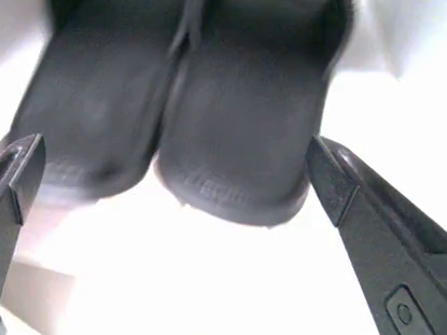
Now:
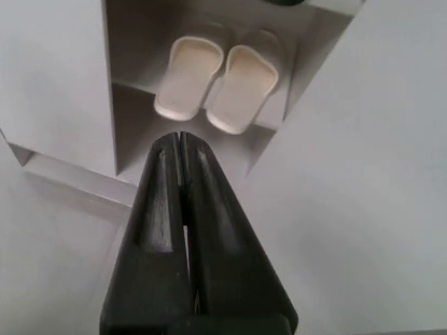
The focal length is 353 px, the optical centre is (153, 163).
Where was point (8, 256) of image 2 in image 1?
out of view
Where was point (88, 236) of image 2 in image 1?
out of view
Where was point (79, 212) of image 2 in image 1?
out of view
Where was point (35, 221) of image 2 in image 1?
out of view
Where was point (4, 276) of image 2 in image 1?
out of view
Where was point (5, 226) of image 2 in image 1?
out of view
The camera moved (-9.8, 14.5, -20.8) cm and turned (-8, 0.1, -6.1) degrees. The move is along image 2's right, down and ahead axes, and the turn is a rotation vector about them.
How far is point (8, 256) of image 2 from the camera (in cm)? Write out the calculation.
Match in image 1: out of view, so can't triangulate
Depth by eye ≈ 85.3 cm
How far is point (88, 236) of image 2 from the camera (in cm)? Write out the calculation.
Match in image 1: out of view, so can't triangulate
Depth by eye ≈ 87.1 cm
